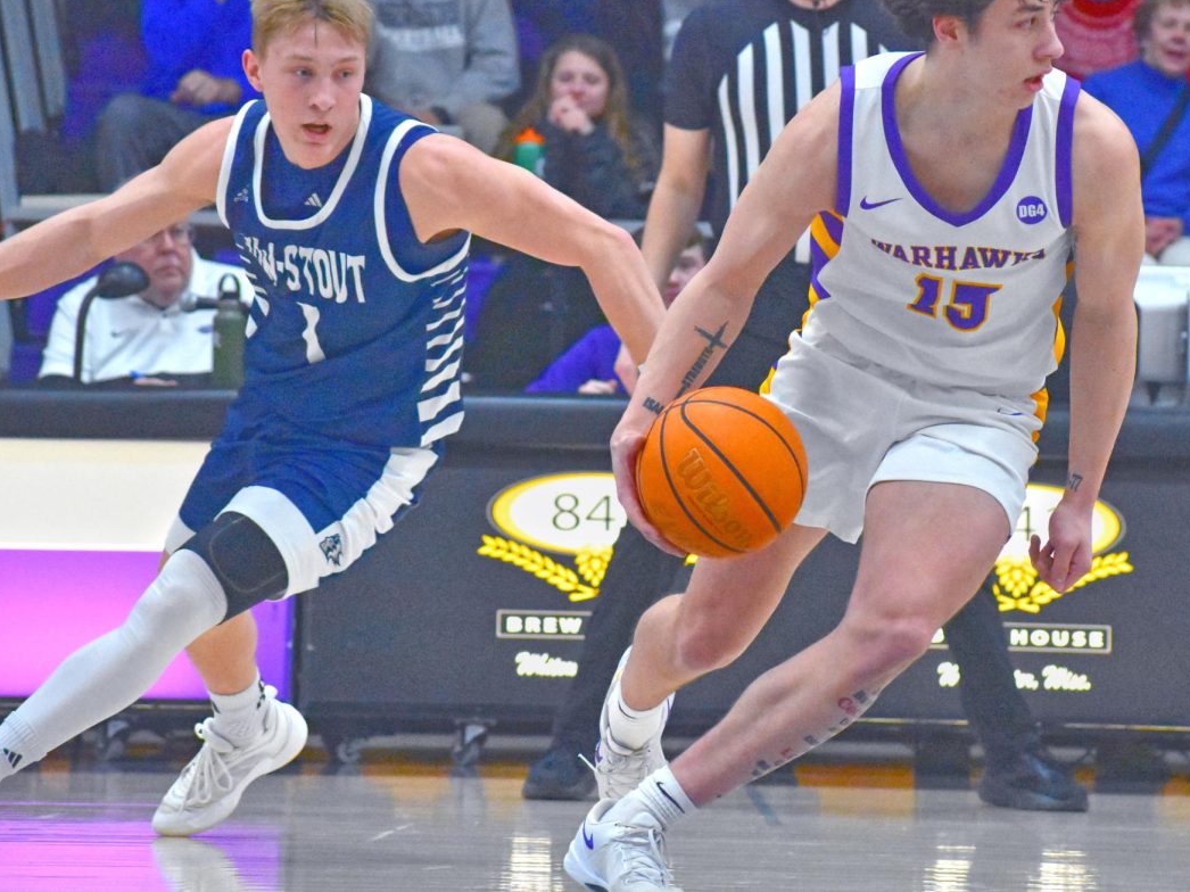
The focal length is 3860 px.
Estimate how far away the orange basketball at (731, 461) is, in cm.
630.5
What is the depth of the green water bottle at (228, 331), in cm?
1100.0
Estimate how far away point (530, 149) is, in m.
13.914
